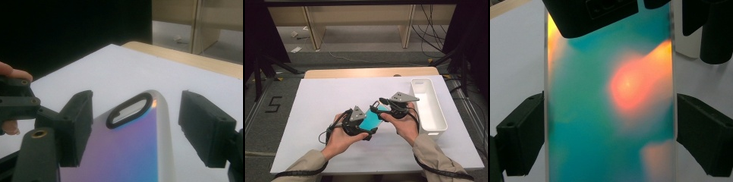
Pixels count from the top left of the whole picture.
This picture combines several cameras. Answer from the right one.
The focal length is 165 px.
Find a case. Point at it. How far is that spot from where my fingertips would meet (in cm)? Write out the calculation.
Where the fingertips would meet: pixel (610, 101), depth ≈ 11.4 cm
Case: pixel (606, 114), depth ≈ 7.8 cm
Forward = object depth − fingertip depth = 7.8 − 11.4 = -3.6 cm
Right of the fingertips ≈ -0.5 cm
Down from the fingertips ≈ 0.4 cm
Total distance = √(forward² + right² + down²) = √((-3.6)² + (-0.5)² + 0.4²) = 3.7 cm
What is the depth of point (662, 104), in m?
0.081
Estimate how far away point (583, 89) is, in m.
0.079
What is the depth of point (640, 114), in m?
0.080
